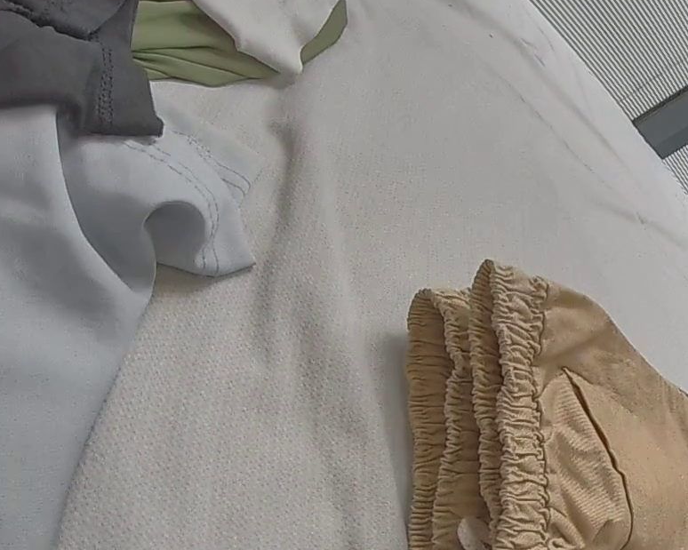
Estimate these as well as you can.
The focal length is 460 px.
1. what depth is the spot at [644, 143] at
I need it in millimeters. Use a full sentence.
The estimated depth of the spot at [644, 143] from the camera is 1032 millimeters.
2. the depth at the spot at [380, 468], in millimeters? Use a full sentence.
From where the picture was taken, the spot at [380, 468] is about 165 millimeters away.
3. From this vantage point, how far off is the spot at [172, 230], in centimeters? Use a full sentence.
Relative to the camera, the spot at [172, 230] sits at a depth of 15.4 centimeters.
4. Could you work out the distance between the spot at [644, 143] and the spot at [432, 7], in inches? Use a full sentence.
Between the spot at [644, 143] and the spot at [432, 7], the distance is 35.7 inches.
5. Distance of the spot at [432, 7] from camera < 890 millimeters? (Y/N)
Y.
